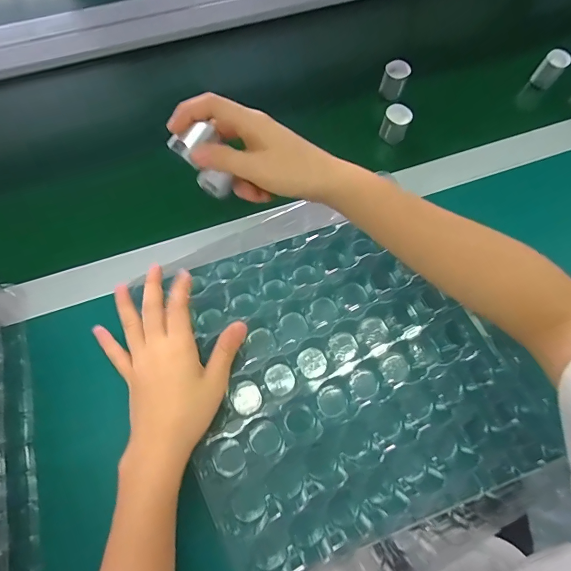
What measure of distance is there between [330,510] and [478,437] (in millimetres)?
151

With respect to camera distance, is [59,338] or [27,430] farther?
[59,338]

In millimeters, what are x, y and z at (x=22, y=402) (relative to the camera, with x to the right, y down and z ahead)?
(-242, 108, 343)

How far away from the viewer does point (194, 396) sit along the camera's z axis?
28.5 cm

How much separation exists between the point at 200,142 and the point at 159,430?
0.724 ft

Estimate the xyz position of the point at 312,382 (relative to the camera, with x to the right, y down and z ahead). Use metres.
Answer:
(0.027, 0.094, 0.364)

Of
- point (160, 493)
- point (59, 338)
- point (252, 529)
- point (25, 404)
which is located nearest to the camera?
point (160, 493)

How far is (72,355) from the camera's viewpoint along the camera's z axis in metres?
0.40

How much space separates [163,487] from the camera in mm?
268

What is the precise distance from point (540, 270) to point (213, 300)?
27.9 centimetres

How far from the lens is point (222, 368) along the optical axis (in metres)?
0.31

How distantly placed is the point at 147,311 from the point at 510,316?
0.30m

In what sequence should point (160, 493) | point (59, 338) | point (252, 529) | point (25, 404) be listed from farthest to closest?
point (59, 338), point (25, 404), point (252, 529), point (160, 493)

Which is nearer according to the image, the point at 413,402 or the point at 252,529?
the point at 252,529

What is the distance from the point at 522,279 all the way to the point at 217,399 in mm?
258

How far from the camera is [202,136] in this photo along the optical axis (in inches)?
11.67

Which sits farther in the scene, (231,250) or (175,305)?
(231,250)

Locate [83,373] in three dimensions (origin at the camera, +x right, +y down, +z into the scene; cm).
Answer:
(-21.9, 9.5, 40.5)

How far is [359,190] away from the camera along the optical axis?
29.8cm

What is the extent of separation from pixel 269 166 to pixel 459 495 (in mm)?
326

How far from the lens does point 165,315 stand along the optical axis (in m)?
0.31

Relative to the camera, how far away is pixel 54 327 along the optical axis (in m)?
0.39

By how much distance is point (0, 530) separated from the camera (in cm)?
28.1
